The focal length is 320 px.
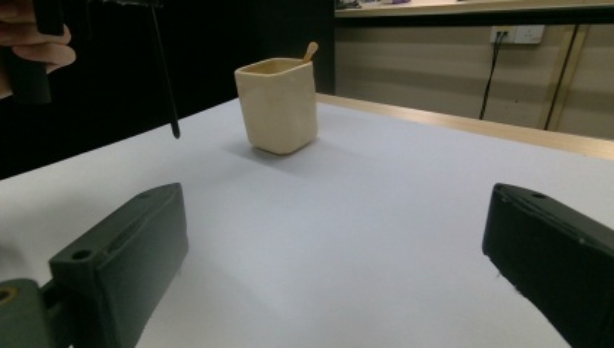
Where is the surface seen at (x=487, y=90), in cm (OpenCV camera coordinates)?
(78.2, -35.6, 135.2)

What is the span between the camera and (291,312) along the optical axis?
22.0 centimetres

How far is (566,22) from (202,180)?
3.348 ft

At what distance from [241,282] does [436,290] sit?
146 millimetres

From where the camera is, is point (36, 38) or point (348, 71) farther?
point (348, 71)

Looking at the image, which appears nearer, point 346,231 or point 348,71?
point 346,231

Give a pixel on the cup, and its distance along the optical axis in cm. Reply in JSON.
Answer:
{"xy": [280, 106], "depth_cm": 38.6}

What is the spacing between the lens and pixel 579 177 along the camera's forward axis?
315mm

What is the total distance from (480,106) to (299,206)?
1.38 meters

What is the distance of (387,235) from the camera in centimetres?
27.6

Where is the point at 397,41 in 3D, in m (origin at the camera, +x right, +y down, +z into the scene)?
(0.440, -0.636, 1.513)

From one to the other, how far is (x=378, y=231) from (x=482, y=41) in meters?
1.35

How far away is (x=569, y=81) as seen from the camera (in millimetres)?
1186

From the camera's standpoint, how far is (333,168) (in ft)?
1.26

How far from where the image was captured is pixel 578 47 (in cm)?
112.8

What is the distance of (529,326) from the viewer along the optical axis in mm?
193

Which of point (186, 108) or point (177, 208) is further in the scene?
point (186, 108)

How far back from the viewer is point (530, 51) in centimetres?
120.8
